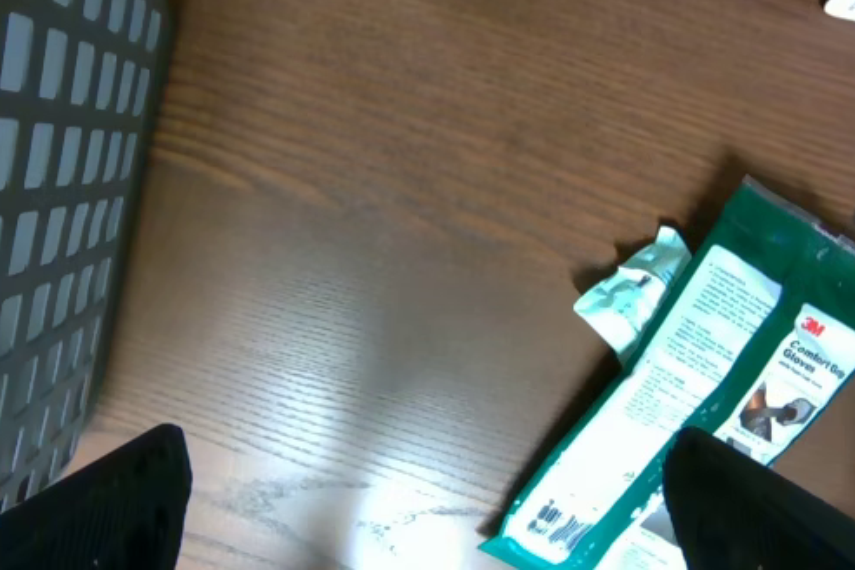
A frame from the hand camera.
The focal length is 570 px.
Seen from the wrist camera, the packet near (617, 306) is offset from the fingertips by 12.5 cm to the right.
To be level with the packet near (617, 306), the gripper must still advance 23.9 cm.
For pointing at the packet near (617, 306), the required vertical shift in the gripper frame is down.
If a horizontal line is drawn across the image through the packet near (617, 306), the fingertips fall below it.
